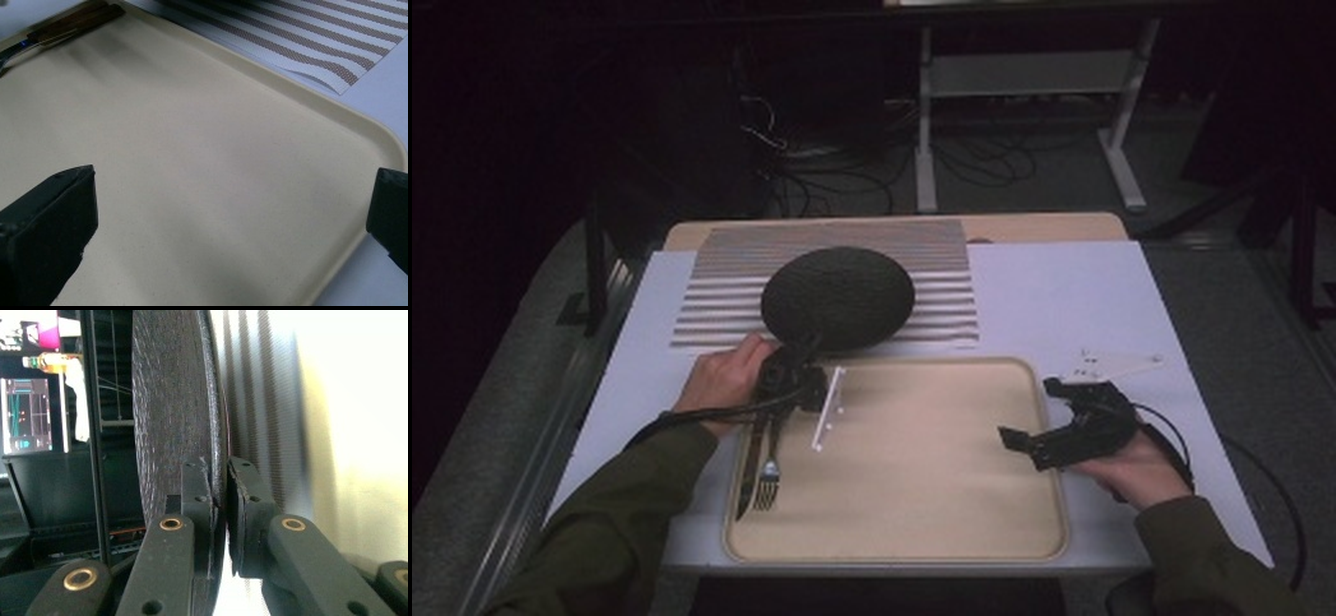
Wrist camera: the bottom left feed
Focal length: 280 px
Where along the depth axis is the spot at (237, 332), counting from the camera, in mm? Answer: 200 millimeters
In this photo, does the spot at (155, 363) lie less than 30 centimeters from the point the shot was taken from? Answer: yep
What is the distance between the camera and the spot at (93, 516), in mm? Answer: 1447 millimeters
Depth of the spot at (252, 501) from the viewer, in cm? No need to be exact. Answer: 8 centimeters
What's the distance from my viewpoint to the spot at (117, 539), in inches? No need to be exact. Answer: 60 inches
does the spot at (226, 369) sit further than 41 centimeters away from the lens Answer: nope
